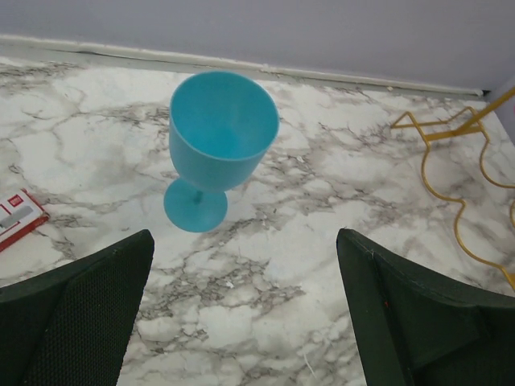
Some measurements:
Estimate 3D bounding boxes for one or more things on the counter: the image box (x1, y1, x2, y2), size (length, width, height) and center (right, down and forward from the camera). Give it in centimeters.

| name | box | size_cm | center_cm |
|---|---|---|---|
| blue plastic goblet | [164, 72, 279, 232] | [8.3, 7.9, 16.5] | [-4.8, -2.4, 30.4] |

